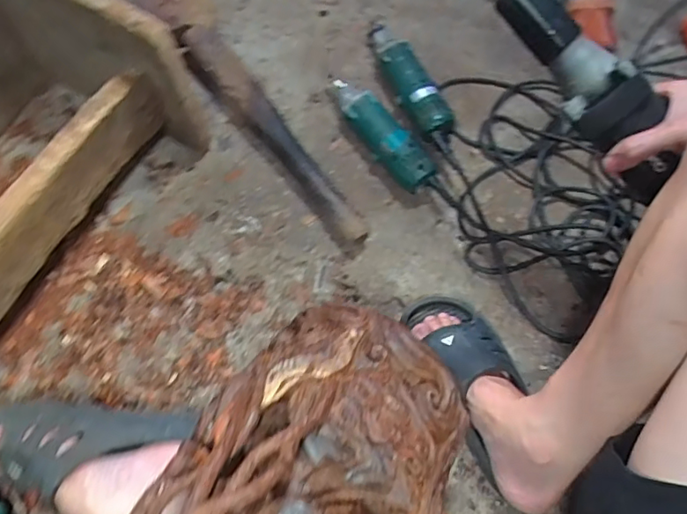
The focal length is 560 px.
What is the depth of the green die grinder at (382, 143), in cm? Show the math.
Edges: (333, 80), (425, 182)
Actual size ~ 18.4 cm
Apparent size = sqrt((425 - 333)**2 + (182 - 80)**2) = 137 px
Distance = focal length * actual size / apparent size = 560 * 18.4 / 137 = 75.2 cm
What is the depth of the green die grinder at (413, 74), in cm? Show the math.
Edges: (374, 23), (443, 131)
Actual size ~ 17.8 cm
Apparent size = sqrt((443 - 374)**2 + (131 - 23)**2) = 128 px
Distance = focal length * actual size / apparent size = 560 * 17.8 / 128 = 77.9 cm
